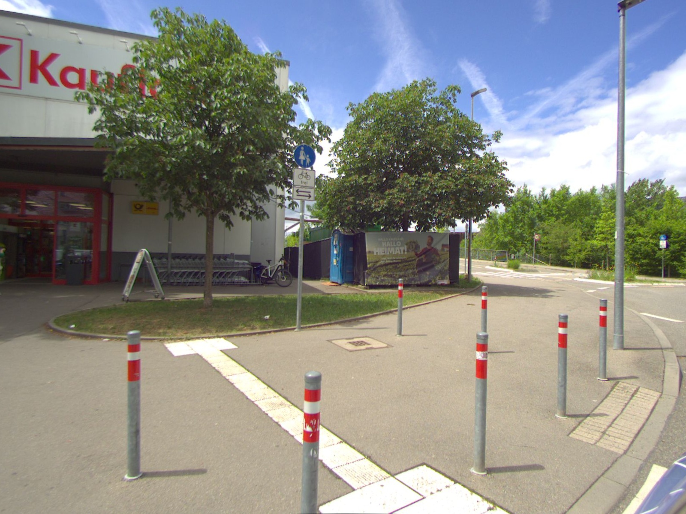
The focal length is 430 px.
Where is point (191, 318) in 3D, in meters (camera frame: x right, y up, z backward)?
(-3.00, -1.18, -8.48)

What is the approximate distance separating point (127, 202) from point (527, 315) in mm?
16561

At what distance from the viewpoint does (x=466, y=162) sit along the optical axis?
14.2 meters

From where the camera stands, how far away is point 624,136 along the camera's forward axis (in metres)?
6.26

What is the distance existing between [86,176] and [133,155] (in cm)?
1246

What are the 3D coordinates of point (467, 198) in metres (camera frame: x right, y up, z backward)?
(4.50, 2.02, -15.30)

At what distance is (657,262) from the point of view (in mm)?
33126

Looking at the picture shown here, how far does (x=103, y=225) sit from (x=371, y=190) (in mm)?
11545

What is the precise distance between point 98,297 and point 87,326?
4.96m

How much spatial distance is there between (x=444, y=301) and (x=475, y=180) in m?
4.46

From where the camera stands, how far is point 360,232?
15853 millimetres

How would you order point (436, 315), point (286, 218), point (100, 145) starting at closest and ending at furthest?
1. point (100, 145)
2. point (436, 315)
3. point (286, 218)

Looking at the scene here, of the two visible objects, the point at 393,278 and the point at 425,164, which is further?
the point at 425,164

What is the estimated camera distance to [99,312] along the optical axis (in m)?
9.36

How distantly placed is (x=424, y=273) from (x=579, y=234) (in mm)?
29900

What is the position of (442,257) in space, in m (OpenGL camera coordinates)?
(3.77, -0.03, -16.12)

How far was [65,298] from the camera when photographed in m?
12.0

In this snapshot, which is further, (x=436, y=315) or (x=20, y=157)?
(x=20, y=157)

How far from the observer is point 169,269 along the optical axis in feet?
52.4

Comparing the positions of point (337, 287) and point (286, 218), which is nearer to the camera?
point (337, 287)

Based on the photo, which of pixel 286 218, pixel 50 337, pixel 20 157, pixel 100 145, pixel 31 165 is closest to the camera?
pixel 50 337

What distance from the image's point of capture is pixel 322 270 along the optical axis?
66.9 ft

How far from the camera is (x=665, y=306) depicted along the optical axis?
12.5 metres
